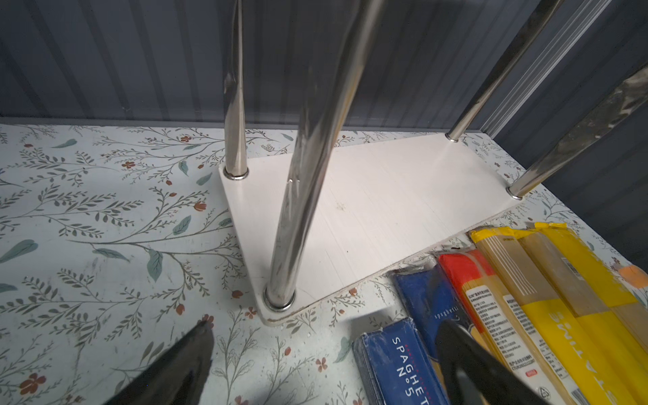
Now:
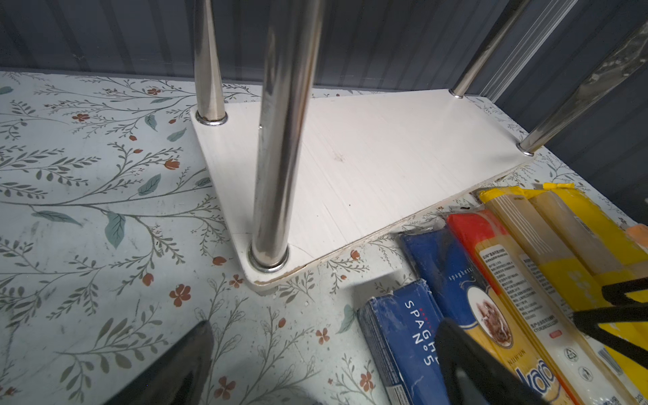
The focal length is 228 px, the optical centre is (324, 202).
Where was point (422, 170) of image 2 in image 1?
[413, 217]
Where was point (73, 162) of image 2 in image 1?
[122, 205]
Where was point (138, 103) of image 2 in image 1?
[173, 150]
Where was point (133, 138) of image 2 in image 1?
[169, 182]
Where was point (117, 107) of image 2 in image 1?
[156, 154]
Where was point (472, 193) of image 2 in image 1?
[465, 233]
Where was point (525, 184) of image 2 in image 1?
[518, 223]
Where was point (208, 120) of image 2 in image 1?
[233, 176]
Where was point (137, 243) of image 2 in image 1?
[172, 277]
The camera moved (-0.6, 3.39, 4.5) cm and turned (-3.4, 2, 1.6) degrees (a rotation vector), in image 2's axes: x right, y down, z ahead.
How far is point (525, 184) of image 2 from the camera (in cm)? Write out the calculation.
Match in image 1: (518, 223)
Lens distortion: small
Corrected for the turn = (518, 223) rotated by (3.4, -2, -1.6) degrees = (504, 204)
Disparity in x = 504 - 525 = -21 px
Pixels from centre = 504 - 324 = 180 px
Depth = (focal length × move right - pixels from centre × move ahead) / disparity = (228 × (-0.6) - 180 × 4.5) / (-21) = (-136.8 - 810) / (-21) = -946.8 / (-21) = 45.1 cm
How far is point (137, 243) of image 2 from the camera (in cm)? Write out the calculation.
Match in image 1: (172, 277)
Lens distortion: small
Corrected for the turn = (172, 277) rotated by (3.4, -2, -1.6) degrees = (165, 268)
Disparity in x = 165 - 137 = 28 px
Pixels from centre = 165 - 324 = -159 px
Depth = (focal length × move right - pixels from centre × move ahead) / disparity = (228 × (-0.6) - (-159) × 4.5) / 28 = (-136.8 - (-715.5)) / 28 = 578.7 / 28 = 20.7 cm
